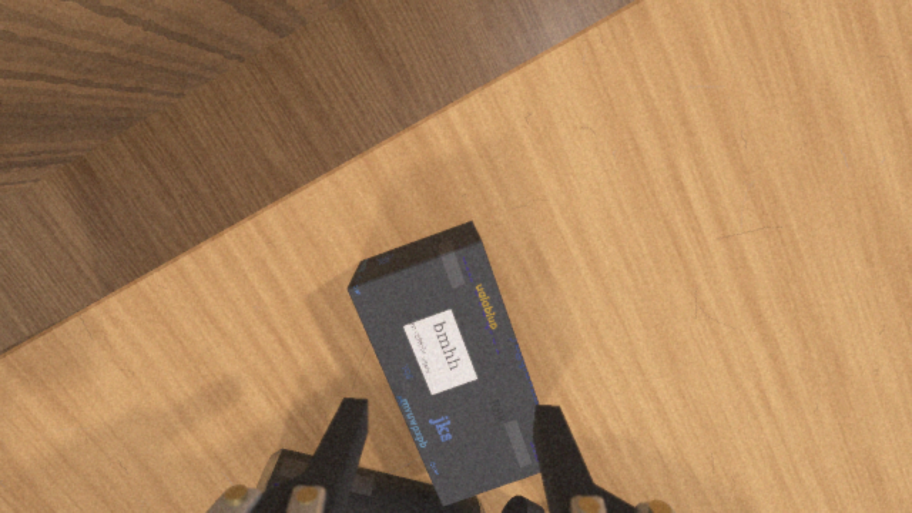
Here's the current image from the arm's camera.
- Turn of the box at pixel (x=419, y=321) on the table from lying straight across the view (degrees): 70
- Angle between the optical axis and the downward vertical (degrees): 15
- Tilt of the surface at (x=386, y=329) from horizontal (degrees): 0
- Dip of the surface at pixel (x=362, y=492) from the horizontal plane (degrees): 79
